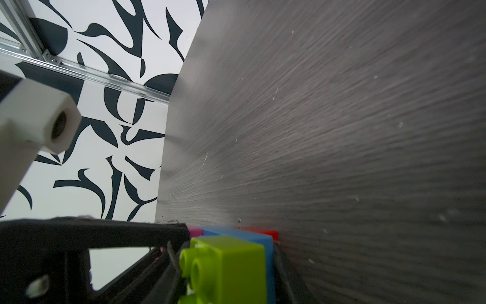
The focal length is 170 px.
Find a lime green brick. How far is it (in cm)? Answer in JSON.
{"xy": [221, 262], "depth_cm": 6.1}
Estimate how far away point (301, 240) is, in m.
0.09
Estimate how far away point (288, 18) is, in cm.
13.1
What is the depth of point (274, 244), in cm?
8.9
